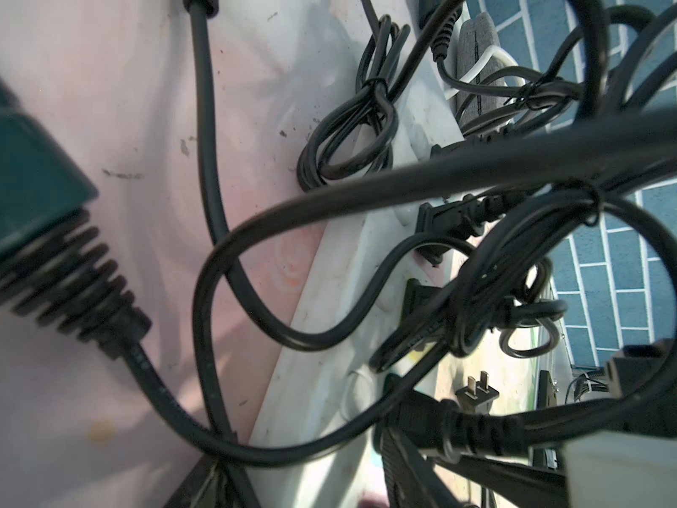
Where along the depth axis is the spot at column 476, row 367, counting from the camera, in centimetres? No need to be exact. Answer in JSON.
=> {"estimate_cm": 25}
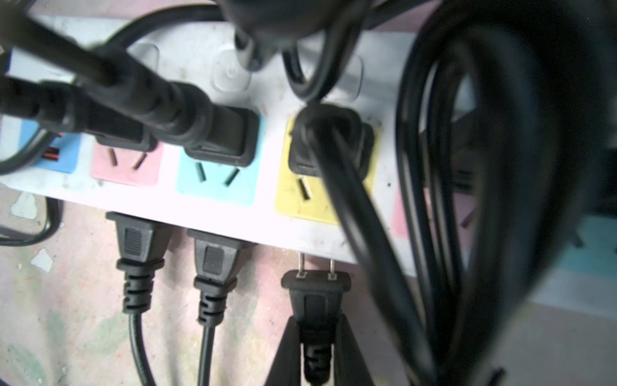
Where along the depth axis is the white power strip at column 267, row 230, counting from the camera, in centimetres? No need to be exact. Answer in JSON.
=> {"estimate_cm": 9}
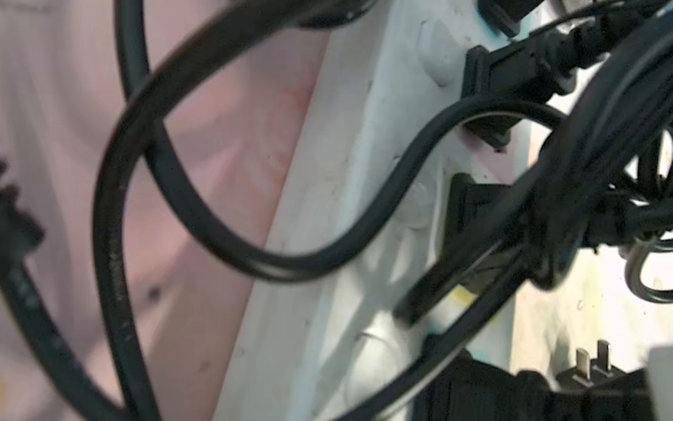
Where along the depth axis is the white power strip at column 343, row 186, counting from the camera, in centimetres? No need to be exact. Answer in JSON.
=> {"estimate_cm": 11}
